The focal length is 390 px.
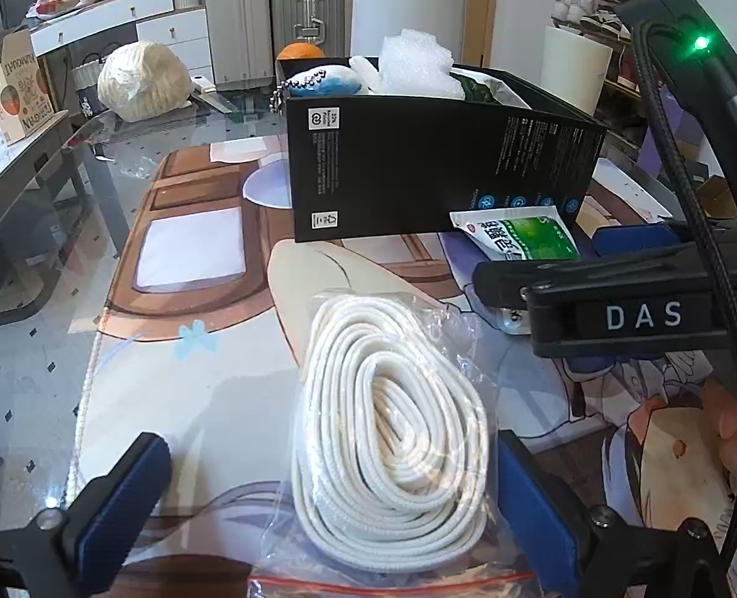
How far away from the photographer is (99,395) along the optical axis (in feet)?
0.384

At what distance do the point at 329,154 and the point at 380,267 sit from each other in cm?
5.7

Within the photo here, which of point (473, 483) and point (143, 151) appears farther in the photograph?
point (143, 151)

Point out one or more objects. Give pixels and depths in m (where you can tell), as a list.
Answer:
- sachet (519, 235): 0.186 m
- printed mat (205, 285): 0.164 m
- box (444, 159): 0.174 m
- clear zip bag (393, 436)

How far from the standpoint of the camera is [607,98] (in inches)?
53.36

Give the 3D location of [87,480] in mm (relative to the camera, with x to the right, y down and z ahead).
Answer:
(-93, 60, 93)

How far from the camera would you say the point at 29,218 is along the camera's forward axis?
0.706 feet

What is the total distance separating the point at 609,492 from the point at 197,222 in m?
0.234

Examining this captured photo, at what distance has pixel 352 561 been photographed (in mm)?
85

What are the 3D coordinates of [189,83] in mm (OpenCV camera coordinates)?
(-219, -282, 401)

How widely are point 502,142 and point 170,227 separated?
183 millimetres

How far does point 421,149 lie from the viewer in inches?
6.58

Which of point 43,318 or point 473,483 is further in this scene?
point 43,318

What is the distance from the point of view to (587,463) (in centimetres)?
11.5

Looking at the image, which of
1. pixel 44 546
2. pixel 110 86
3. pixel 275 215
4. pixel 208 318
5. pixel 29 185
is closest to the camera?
pixel 44 546

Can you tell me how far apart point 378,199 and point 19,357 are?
192 millimetres

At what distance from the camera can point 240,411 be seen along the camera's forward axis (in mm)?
121

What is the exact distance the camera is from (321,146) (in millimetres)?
156
